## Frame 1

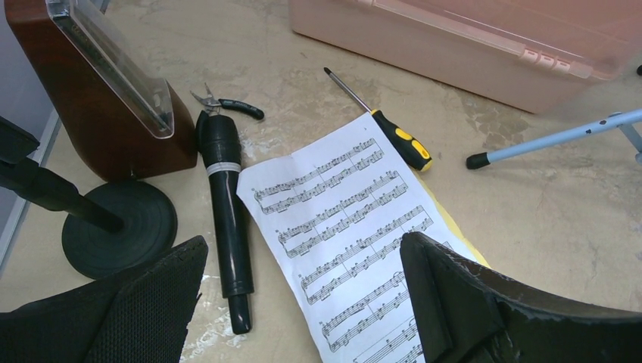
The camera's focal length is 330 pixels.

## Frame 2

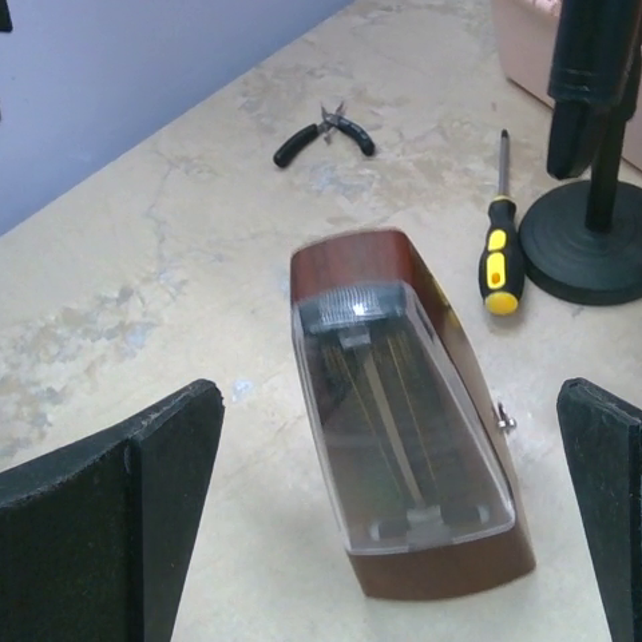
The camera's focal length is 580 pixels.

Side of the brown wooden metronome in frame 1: left.
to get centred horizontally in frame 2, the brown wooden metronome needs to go left.
